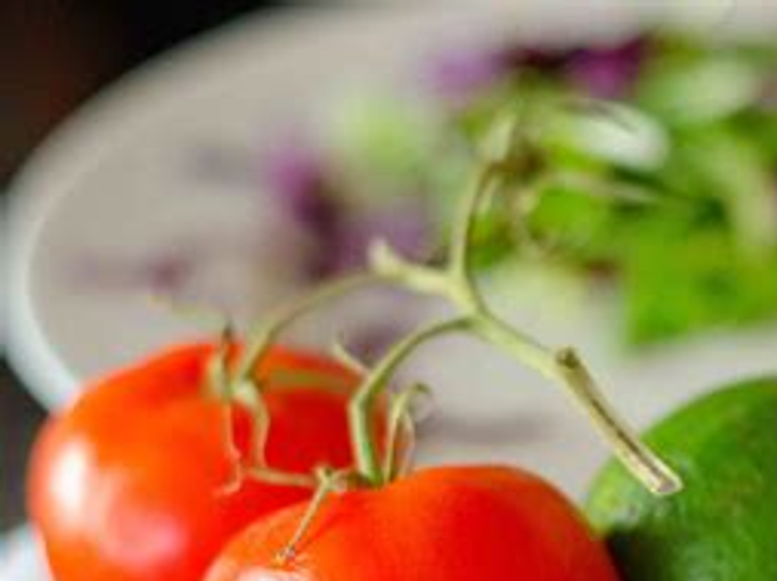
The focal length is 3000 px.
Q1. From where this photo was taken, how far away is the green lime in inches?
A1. 19.1

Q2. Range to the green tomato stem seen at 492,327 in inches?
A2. 18.7

